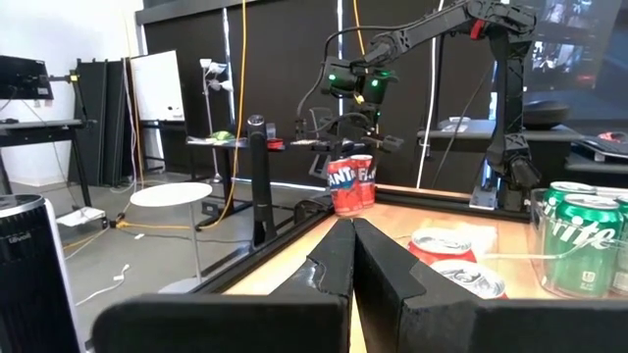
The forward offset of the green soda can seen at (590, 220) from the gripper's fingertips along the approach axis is 24.5 cm.
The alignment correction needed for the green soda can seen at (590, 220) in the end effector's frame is 32.0 cm to the right and 12.0 cm down.
